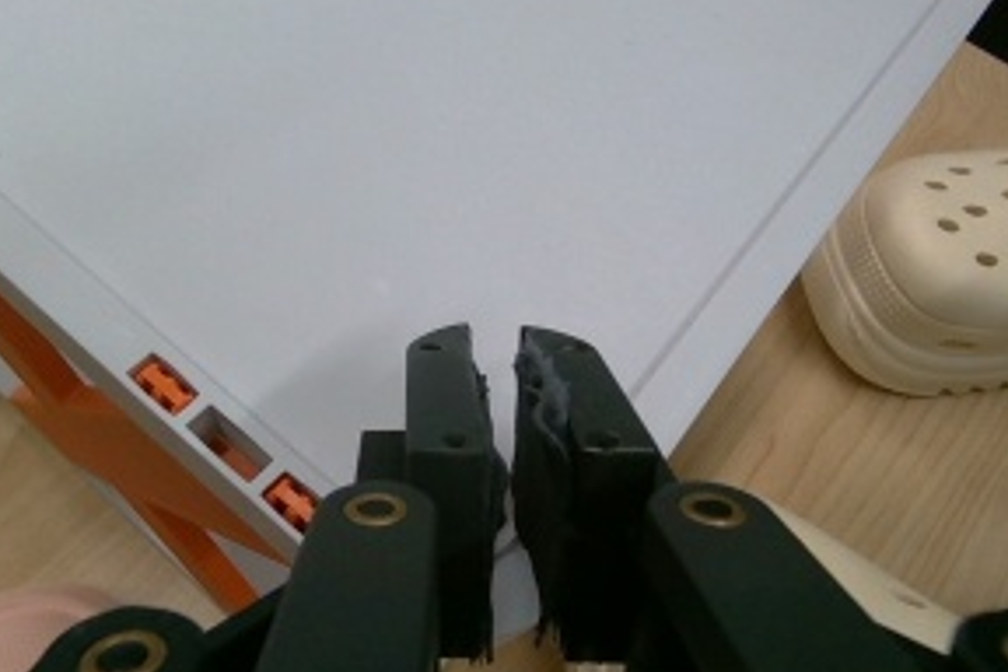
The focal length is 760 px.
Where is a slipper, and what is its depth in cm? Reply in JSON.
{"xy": [985, 271], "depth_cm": 28.6}
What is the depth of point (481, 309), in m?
0.11
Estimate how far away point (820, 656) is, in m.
0.06
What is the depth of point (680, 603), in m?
0.07
